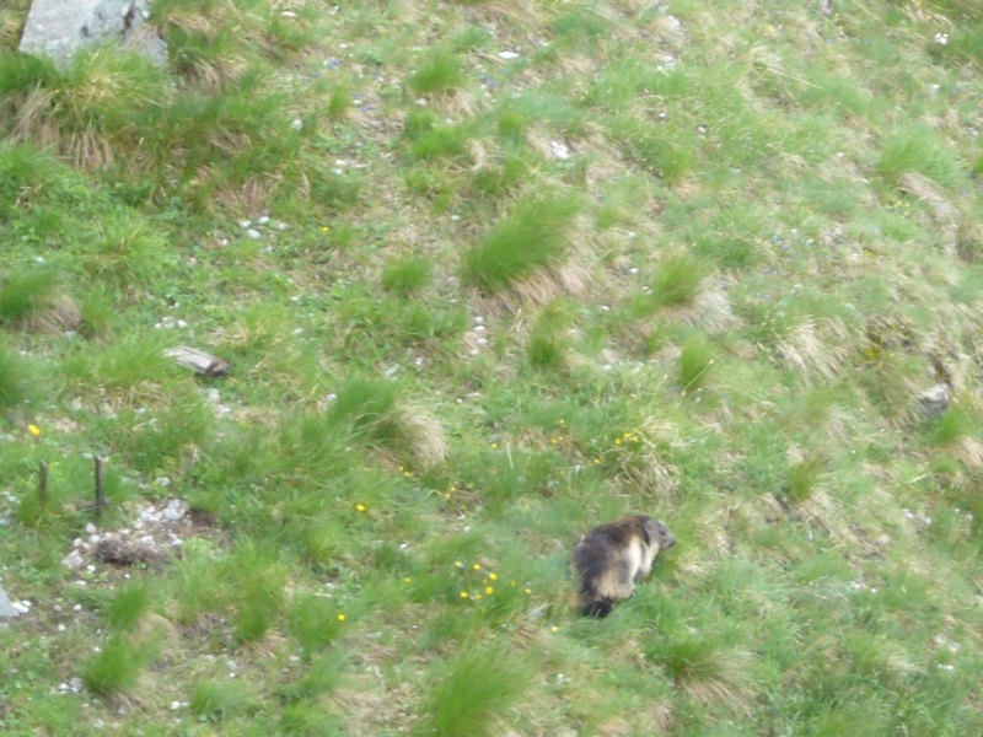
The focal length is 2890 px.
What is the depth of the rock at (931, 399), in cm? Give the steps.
Edges: (934, 384), (934, 419)
Physical size ≈ 11.1 cm
Size in the image = 419 - 384 = 35 px
Depth = focal length × physical size / size in the image = 2890 × 11.1 / 35 = 916.5 cm
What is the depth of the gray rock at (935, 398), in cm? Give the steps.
Edges: (934, 384), (934, 418)
Physical size ≈ 10.9 cm
Size in the image = 418 - 384 = 34 px
Depth = focal length × physical size / size in the image = 2890 × 10.9 / 34 = 926.5 cm
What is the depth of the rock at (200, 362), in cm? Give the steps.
Edges: (165, 349), (225, 373)
Physical size ≈ 21.4 cm
Size in the image = √((225 - 165)² + (373 - 349)²) = 65 px
Depth = focal length × physical size / size in the image = 2890 × 21.4 / 65 = 951.5 cm
